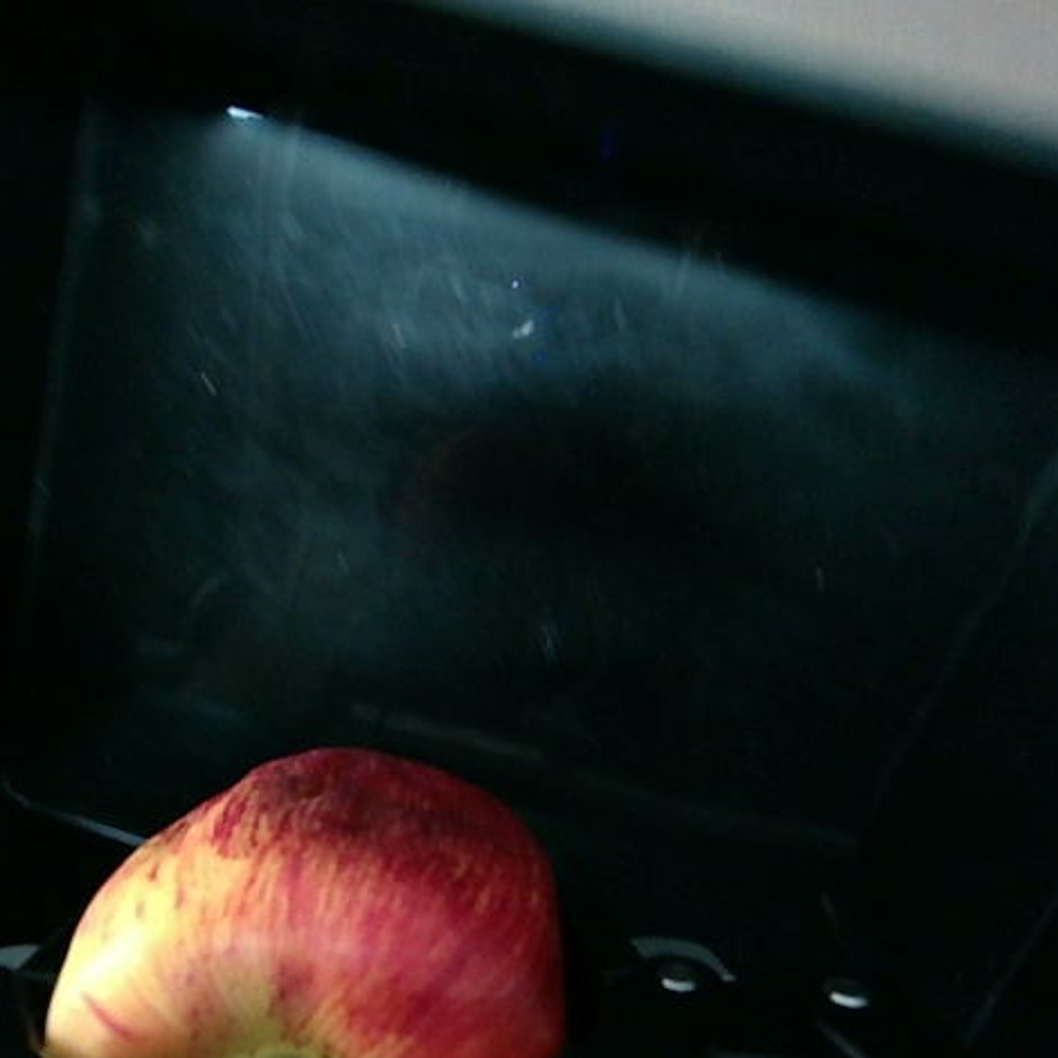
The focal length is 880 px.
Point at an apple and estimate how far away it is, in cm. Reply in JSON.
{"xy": [316, 924], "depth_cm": 9.6}
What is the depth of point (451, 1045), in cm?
9.1
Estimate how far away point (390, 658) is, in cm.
24.3
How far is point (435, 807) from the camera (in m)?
0.117
